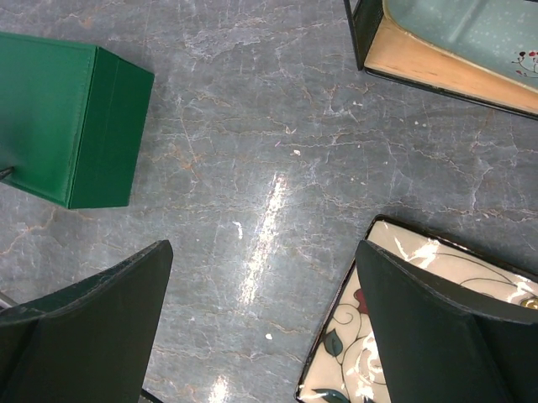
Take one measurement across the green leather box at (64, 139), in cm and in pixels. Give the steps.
Real span ~ 16.9 cm
Edges: (56, 203), (78, 43)
Span in the image = sqrt((78 - 56)**2 + (203 - 43)**2) = 162 px
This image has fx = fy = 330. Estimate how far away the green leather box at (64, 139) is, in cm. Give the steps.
Distance from the camera = focal length * real span / span in the image = 330 * 16.9 / 162 = 34.4 cm
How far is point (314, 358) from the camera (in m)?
0.33
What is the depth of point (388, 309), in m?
0.11
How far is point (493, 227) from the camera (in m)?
0.28
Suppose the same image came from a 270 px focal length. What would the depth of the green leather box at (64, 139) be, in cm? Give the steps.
Distance from the camera = focal length * real span / span in the image = 270 * 16.9 / 162 = 28.2 cm
